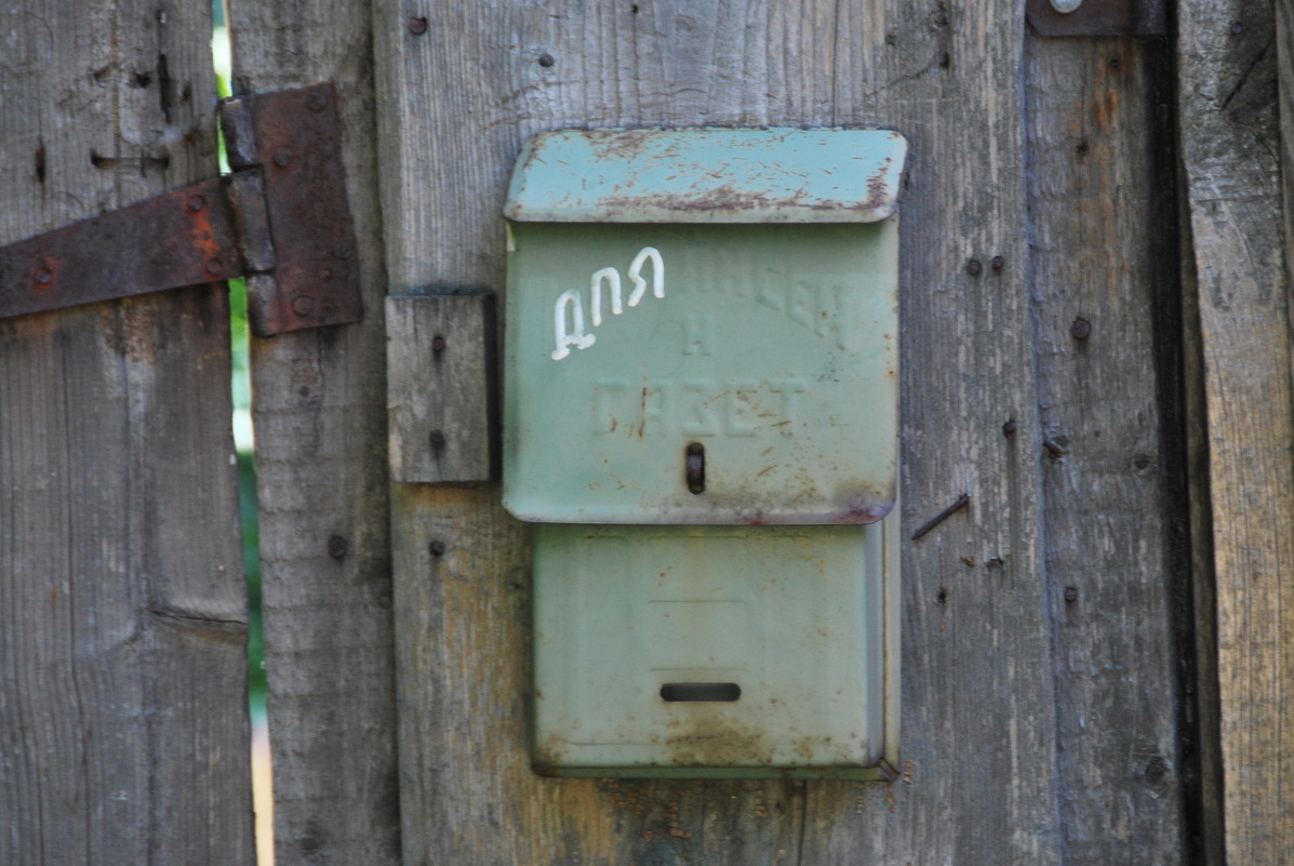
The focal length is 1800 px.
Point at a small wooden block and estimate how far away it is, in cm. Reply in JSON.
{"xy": [441, 387], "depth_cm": 112.8}
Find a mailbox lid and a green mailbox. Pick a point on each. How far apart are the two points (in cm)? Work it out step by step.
Mailbox lid: at (705, 178), depth ≈ 106.2 cm
Green mailbox: at (705, 445), depth ≈ 104.8 cm
Difference in the image plane ≈ 15.8 cm
Depth difference = 106.2 − 104.8 = 1.4 cm
Total distance = √(difference in the image plane² + depth difference²) = √(15.8² + 1.4²) = 15.9 cm
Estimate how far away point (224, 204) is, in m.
1.153
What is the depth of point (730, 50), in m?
1.140
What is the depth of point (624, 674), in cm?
107.0
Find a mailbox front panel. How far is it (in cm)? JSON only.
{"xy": [698, 372], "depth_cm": 105.0}
